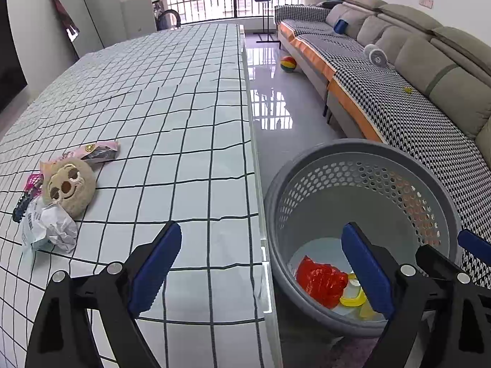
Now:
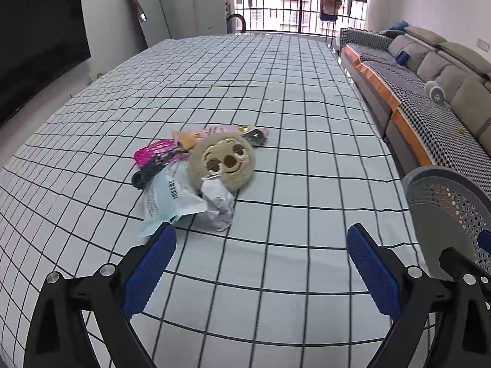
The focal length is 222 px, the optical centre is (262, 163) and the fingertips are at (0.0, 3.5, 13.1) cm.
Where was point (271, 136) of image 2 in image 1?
[125, 146]
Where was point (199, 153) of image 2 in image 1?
[46, 184]
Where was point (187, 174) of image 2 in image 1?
[43, 203]
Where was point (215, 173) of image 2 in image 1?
[54, 201]
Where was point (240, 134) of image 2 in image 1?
[83, 155]
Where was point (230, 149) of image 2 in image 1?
[66, 175]
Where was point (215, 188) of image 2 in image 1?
[50, 216]
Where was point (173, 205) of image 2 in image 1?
[31, 234]
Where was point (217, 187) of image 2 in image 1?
[51, 215]
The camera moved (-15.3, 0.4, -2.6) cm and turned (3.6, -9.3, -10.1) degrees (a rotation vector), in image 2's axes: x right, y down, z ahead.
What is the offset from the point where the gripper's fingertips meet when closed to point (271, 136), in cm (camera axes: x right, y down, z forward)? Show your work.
Same point in image 1: (125, 146)
Lens distortion: too large to triangulate
Depth by eye ≈ 31.9 cm
Right of the camera = (x − centre x) × depth / focal length = (271 − 262) × 31.9 / 222 = 1.3 cm
Down from the camera = (y − centre y) × depth / focal length = (136 − 163) × 31.9 / 222 = -3.9 cm
From the fingertips = (right, down, depth) − fingertips = (1.3, -3.9, 31.9) − (0.0, 3.5, 13.1) = (1.3, -7.4, 18.8) cm
Is that point where the fingertips would close? no
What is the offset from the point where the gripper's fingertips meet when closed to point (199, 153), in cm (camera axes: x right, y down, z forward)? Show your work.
Same point in image 1: (46, 184)
Lens distortion: too large to triangulate
Depth by eye ≈ 22.1 cm
Right of the camera = (x − centre x) × depth / focal length = (199 − 262) × 22.1 / 222 = -6.3 cm
Down from the camera = (y − centre y) × depth / focal length = (153 − 163) × 22.1 / 222 = -1.0 cm
From the fingertips = (right, down, depth) − fingertips = (-6.3, -1.0, 22.1) − (0.0, 3.5, 13.1) = (-6.3, -4.5, 9.0) cm
Is that point where the fingertips would close? no
